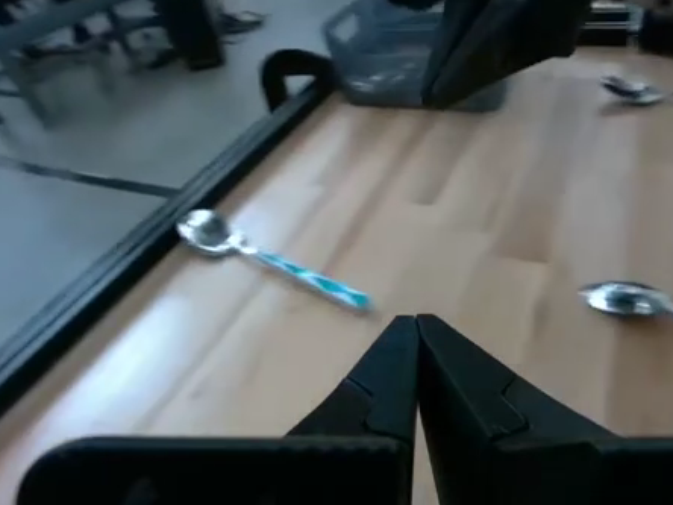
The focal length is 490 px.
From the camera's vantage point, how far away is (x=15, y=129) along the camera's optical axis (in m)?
3.214

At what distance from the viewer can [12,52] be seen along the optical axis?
9.899 ft

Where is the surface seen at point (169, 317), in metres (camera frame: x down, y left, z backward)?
(0.044, 0.113, -0.341)

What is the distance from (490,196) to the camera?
1.216 feet

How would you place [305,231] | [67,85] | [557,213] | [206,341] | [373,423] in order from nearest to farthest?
[373,423], [206,341], [557,213], [305,231], [67,85]

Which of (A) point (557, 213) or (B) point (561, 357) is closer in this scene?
(B) point (561, 357)

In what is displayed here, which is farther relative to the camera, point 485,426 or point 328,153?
point 328,153

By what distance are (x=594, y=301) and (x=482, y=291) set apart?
65 millimetres

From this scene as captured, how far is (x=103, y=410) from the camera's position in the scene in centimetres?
29.3

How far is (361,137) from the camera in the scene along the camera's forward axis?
18.97 inches

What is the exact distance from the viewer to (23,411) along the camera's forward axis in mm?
303

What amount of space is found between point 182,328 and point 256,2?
186.90 inches

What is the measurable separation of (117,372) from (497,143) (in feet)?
1.134

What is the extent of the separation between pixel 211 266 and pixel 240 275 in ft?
0.093

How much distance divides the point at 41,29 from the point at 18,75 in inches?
12.20

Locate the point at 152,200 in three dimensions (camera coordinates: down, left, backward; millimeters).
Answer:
(-228, 809, -2235)

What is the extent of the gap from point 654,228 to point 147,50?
14.212 feet

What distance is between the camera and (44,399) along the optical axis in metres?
0.307

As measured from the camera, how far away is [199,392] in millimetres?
288

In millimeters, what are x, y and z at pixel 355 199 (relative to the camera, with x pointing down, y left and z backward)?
(-44, -16, -404)

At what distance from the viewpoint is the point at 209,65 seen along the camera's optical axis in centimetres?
348.6

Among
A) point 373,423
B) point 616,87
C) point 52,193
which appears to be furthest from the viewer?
point 52,193

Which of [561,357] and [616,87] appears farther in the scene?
[616,87]
